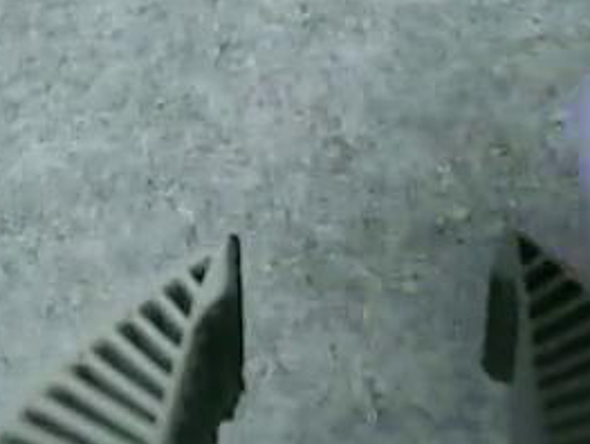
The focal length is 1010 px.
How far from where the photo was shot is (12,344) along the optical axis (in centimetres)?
29.9

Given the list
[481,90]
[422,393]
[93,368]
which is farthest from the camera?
[481,90]

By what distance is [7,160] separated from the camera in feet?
1.043

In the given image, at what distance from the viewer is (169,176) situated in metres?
0.315

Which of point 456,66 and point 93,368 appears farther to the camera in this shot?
point 456,66

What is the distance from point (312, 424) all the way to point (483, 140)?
0.101m

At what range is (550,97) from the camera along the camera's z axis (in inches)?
12.59

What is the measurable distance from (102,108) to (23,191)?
3.5 cm

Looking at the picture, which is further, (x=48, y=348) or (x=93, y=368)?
(x=48, y=348)

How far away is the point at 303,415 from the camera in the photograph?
0.954 ft

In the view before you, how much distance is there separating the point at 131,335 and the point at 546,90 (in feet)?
0.775

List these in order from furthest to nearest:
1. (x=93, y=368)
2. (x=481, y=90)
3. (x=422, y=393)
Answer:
(x=481, y=90), (x=422, y=393), (x=93, y=368)

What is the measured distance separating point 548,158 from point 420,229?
47 mm

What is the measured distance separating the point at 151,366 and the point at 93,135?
22.3 cm

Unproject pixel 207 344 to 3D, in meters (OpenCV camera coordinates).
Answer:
(-0.010, 0.013, 0.115)

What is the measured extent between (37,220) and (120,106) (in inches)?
1.73

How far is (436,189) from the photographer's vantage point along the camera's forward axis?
311 mm

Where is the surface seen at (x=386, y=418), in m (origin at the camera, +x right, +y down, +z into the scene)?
(0.026, 0.054, 0.290)

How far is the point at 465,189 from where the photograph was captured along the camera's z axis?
31.1cm

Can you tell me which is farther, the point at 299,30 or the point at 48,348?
the point at 299,30

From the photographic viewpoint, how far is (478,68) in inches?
12.74

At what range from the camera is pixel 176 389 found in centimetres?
10.3

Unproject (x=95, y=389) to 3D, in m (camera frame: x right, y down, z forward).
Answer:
(-0.020, 0.016, 0.103)
